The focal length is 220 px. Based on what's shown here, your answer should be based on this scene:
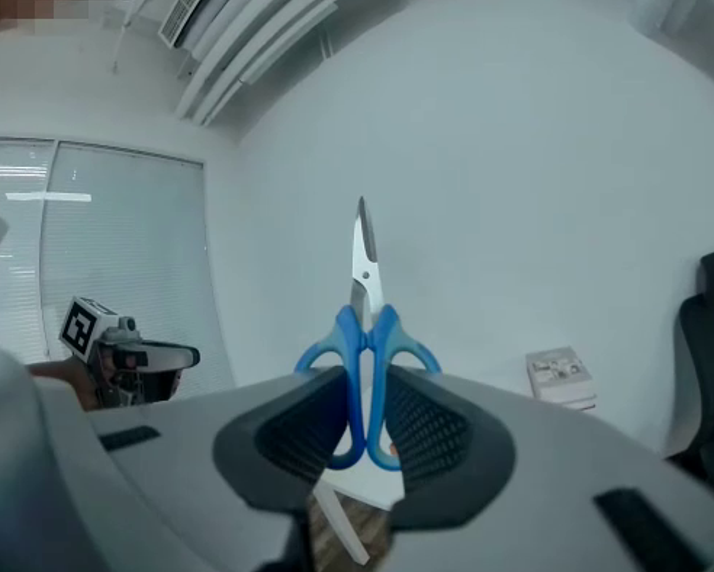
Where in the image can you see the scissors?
(366, 320)

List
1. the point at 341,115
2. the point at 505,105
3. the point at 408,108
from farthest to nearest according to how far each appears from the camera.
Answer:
the point at 341,115
the point at 408,108
the point at 505,105

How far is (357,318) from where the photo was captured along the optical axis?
0.408 ft

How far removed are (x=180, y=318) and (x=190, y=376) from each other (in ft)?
1.18

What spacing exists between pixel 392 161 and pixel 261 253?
1.05m

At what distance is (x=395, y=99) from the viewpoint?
77.1 centimetres

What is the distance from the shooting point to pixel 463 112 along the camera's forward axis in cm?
63.7

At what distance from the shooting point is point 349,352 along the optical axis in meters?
0.12

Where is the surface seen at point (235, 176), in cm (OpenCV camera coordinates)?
(-95.8, -82.8, 146.2)

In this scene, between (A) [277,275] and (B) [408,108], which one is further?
(A) [277,275]

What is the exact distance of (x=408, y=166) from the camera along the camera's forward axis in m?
0.81

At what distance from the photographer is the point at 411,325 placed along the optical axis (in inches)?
36.14

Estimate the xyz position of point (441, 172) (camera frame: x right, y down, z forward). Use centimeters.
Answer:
(32.8, -43.6, 73.8)

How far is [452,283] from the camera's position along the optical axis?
79.5 cm

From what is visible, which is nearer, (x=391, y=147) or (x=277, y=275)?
(x=391, y=147)

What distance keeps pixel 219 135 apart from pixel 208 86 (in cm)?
40.0

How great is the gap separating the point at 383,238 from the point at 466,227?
0.35 meters

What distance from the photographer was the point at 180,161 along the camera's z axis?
1.16 m
